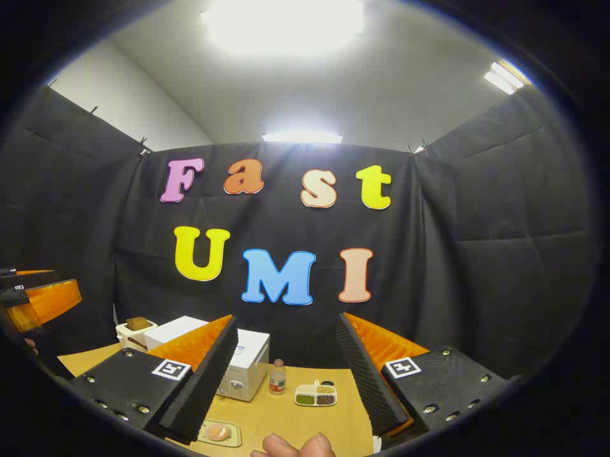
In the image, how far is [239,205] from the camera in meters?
0.977

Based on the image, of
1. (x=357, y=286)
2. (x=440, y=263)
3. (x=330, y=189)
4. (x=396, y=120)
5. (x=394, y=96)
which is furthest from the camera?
(x=396, y=120)

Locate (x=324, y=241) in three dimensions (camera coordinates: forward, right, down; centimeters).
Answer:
(93.4, 9.1, 6.8)

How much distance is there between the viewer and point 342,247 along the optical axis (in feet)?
3.046

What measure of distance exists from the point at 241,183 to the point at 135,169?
85.0 cm

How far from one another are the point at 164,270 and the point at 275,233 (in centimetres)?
65.8

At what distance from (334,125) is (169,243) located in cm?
239.6

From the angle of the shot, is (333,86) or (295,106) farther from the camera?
(295,106)

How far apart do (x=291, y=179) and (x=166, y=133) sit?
1981mm

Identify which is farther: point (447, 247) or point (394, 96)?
point (394, 96)

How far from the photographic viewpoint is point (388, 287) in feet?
2.858

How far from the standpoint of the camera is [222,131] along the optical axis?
249.1cm

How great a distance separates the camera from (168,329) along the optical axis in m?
0.541

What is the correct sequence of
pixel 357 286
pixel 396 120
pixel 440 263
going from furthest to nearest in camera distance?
pixel 396 120, pixel 357 286, pixel 440 263

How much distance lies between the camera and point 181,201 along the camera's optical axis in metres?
0.979

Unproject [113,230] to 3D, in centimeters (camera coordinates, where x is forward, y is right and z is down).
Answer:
(79.3, -112.8, 0.1)

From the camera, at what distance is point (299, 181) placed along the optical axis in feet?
3.366

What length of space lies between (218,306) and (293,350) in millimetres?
430

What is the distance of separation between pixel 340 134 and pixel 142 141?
2342mm

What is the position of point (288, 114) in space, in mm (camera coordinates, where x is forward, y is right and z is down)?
(2151, -165, -1617)

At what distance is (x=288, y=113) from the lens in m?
2.134

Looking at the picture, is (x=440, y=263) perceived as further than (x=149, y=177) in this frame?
No

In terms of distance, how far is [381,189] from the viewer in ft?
3.393
